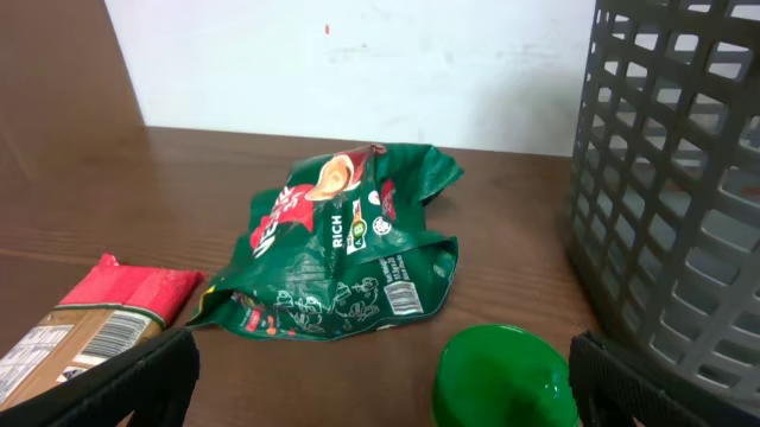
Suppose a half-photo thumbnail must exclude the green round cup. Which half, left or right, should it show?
Left
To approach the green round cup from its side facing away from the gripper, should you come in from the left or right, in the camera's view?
Right
